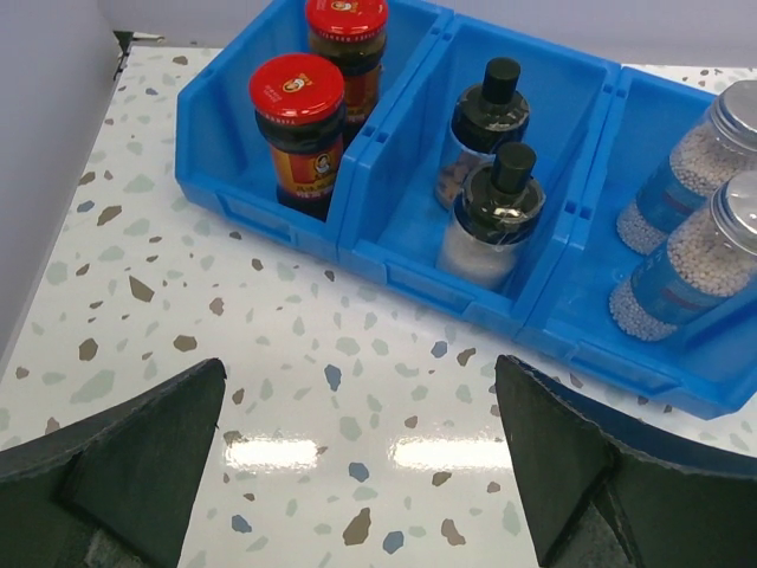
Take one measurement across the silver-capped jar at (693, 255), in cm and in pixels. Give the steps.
Real size ≈ 5.6 cm
Edges: (673, 233), (732, 296)
Size in the image = sqrt((732 - 673)^2 + (296 - 233)^2) = 86 px
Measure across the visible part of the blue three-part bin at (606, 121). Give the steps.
Real size ≈ 24.9 cm
Edges: (440, 310), (549, 43)
Size in the image = sqrt((549 - 440)^2 + (310 - 43)^2) = 288 px
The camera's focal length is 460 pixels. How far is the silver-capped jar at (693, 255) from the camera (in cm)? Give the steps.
Distance from the camera = focal length * real size / size in the image = 460 * 5.6 / 86 = 30.0 cm
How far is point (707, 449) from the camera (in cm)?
7.5
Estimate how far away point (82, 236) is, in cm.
41.2
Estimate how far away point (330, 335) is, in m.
0.379
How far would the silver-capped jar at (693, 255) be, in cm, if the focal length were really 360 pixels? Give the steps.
Distance from the camera = focal length * real size / size in the image = 360 * 5.6 / 86 = 23.4 cm
